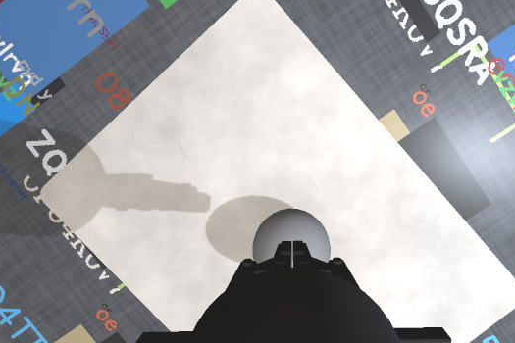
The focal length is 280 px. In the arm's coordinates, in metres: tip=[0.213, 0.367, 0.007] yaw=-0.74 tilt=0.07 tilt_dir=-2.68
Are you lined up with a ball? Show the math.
Ball: pixel (290, 230)
Where the gripper would land: (293, 234)
Offset right in the picture ≈ -0.001 m
Offset up in the picture ≈ 0.002 m
Picture right, in the arm's axes = (cos(yaw), sin(yaw)) = (cos(-0.74), sin(-0.74)) = (0.738, -0.674)
Picture up, in the arm's axes = (-sin(yaw), cos(yaw)) = (0.674, 0.738)
Move = offset right · picture right + offset up · picture up = -0.001 · (0.738, -0.674) + 0.002 · (0.674, 0.738) = (0.001, 0.002) m
New position = tip + move = (0.213, 0.367) + (0.001, 0.002) = (0.214, 0.369) m
Length of the move = √(0.001² + 0.002²) = 0.002 m
Lined up (within 0.02 m)? 0.002 < 0.02, so yes
